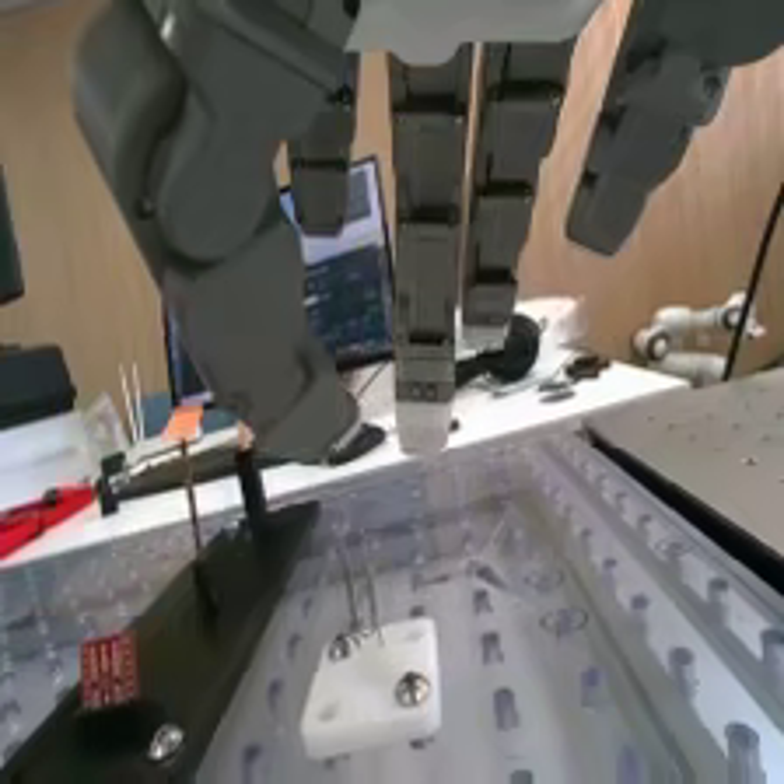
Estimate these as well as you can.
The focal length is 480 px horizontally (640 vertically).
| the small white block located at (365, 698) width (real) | 0.040 meters |
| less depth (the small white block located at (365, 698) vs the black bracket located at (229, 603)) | The small white block |
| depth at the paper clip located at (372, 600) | 0.202 meters |
